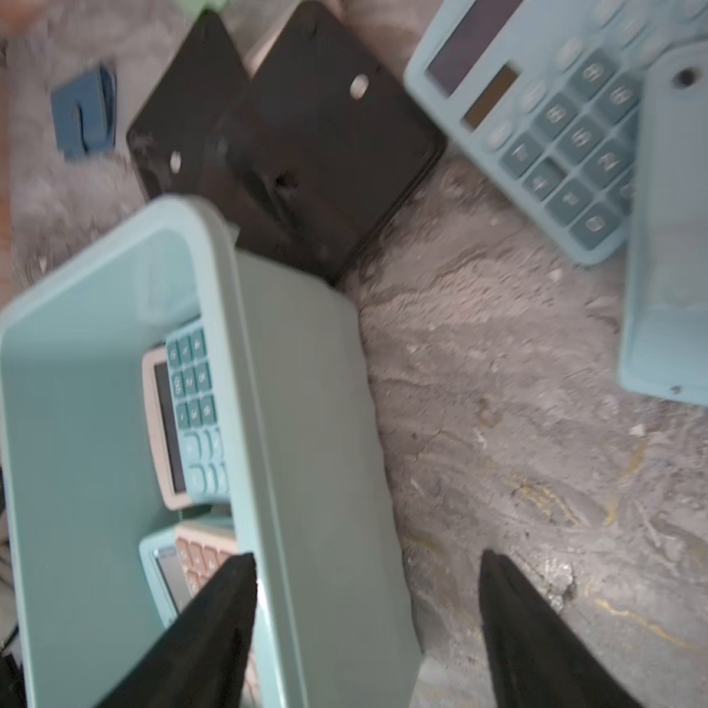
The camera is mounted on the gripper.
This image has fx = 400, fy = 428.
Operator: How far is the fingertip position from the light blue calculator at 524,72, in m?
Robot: 0.230 metres
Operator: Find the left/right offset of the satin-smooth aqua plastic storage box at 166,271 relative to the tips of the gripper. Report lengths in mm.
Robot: 113 millimetres left
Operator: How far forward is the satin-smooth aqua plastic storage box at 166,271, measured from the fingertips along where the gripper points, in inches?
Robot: 5.8 inches
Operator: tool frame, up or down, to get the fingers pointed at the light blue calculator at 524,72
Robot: up
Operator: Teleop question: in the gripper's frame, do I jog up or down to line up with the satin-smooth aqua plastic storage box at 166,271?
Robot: up
